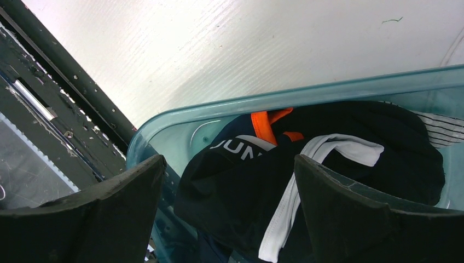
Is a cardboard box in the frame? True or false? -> false
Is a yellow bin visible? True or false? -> false
How far the fingers are from the teal bin at (219, 112)? If something is missing from the image, reply 'skip'. -> 65 millimeters
